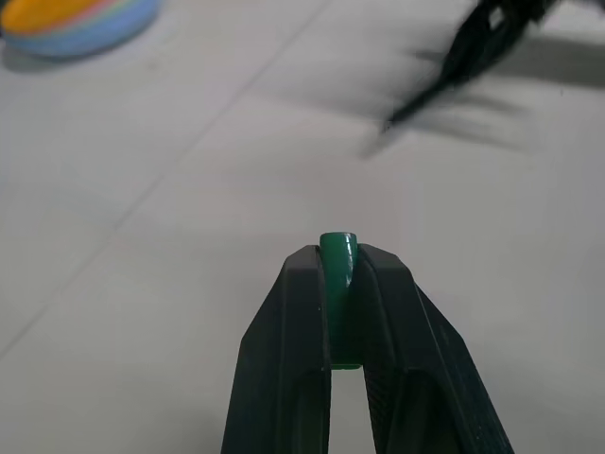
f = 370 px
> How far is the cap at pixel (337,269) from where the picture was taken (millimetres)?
Depth: 88 millimetres.
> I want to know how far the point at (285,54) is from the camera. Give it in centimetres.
About 35.6 centimetres.
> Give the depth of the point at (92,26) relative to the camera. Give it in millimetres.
Around 392 millimetres.
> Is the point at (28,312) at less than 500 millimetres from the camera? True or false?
True
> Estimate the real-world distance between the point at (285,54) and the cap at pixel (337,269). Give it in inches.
Around 12.7 inches.
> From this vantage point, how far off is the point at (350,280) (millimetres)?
Estimated at 86 millimetres.
